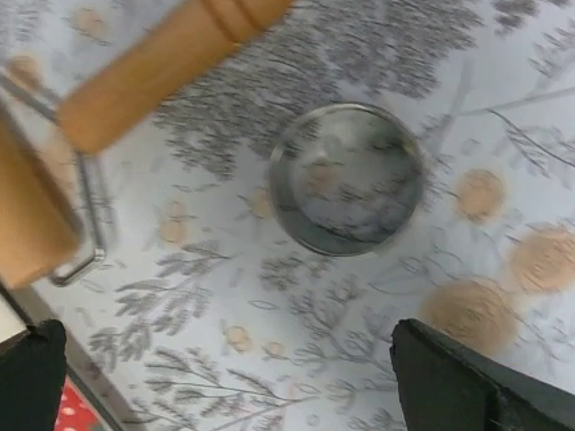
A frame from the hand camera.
Checking: how far is the spot at [25, 264] from my camera right now? Give it in m. Reply in plain English.

In this image, the depth of the spot at [25, 264] is roughly 0.257 m.

Quick one: depth of the spot at [537, 21]? Give it in m. Reply in plain English.

The depth of the spot at [537, 21] is 0.238 m.

Say the depth of the spot at [453, 331]. Give it in m. Reply in plain English.

Seen from the camera, the spot at [453, 331] lies at a depth of 0.264 m.

Could you estimate how far the spot at [530, 105] is from the camera? Give it in m. Reply in plain English.

The scene depth at the spot at [530, 105] is 0.243 m.

For the log: distance between the spot at [167, 409] and the spot at [538, 322]? Give it in m. Reply in plain English.

As the crow flies, the spot at [167, 409] to the spot at [538, 322] is 0.186 m.

Estimate how far from the lens the spot at [538, 322] is. Give it in m. Reply in plain English.

Seen from the camera, the spot at [538, 322] lies at a depth of 0.257 m.

Can you tell how far the spot at [167, 409] is from the camera? Give it in m. Reply in plain English.

The range from the camera to the spot at [167, 409] is 0.296 m.

How far away from the viewer does the spot at [77, 170] sit? Give it in m. Reply in plain English.

Relative to the camera, the spot at [77, 170] sits at a depth of 0.283 m.

